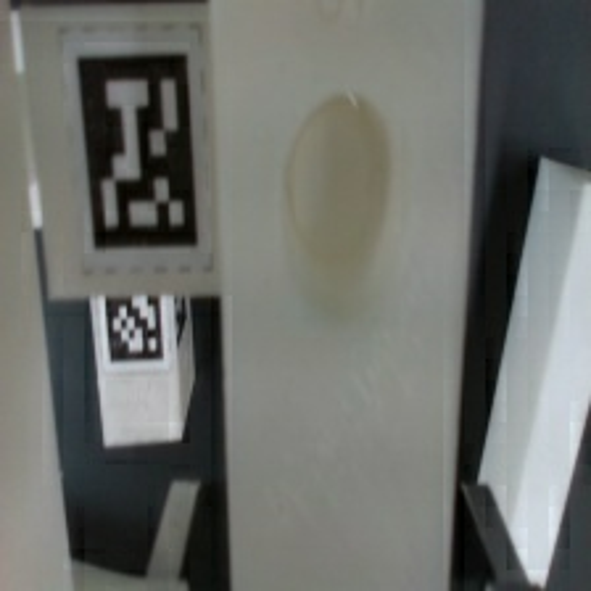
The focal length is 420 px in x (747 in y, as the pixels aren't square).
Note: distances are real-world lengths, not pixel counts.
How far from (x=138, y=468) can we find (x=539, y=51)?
20.6cm

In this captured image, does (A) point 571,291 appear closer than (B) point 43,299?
Yes

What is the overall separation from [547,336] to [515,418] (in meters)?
0.026

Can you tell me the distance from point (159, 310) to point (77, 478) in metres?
0.080

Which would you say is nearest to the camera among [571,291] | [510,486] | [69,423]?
[571,291]

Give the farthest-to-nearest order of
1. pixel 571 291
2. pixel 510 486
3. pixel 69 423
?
pixel 69 423 > pixel 510 486 > pixel 571 291

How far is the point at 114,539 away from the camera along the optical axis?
21.1 cm

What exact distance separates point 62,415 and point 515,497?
0.204 metres

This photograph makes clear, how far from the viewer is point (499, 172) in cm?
17.7

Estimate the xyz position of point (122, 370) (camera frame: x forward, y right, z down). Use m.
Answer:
(0.170, -0.072, 0.018)

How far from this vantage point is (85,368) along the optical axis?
193 millimetres

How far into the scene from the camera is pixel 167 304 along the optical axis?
16.6cm

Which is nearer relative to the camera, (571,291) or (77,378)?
(571,291)

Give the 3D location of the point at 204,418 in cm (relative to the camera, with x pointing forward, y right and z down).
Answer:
(19.8, -4.5, 3.4)

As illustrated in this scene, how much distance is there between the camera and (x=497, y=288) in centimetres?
18.6

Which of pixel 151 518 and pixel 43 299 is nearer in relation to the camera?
pixel 43 299

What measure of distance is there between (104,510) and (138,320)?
76 millimetres

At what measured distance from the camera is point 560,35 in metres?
0.168

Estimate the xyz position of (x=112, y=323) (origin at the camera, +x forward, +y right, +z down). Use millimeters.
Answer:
(166, -75, 7)

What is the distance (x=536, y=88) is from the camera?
0.562 ft

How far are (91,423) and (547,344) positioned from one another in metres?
0.199

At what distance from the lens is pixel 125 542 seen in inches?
8.32

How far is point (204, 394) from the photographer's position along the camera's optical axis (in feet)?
0.643
